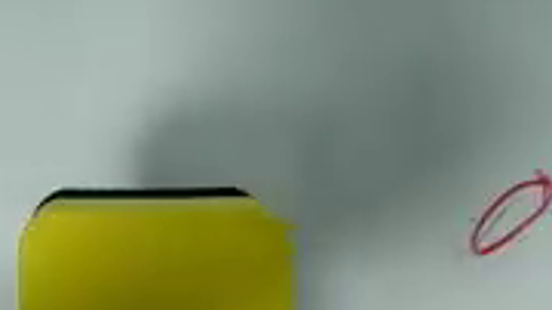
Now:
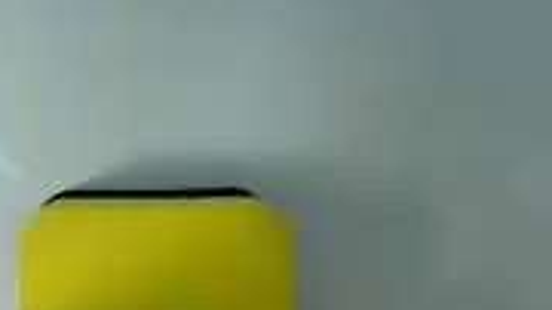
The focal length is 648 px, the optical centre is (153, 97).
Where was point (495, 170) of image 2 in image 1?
out of view
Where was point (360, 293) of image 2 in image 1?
out of view
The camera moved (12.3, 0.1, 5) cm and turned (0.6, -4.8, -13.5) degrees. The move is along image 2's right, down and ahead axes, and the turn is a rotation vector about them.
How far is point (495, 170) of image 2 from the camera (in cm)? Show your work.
Match in image 1: out of view, so can't triangulate
Estimated depth: about 13.7 cm
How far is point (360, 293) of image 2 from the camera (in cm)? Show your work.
Match in image 1: out of view, so can't triangulate
Estimated depth: about 13.6 cm
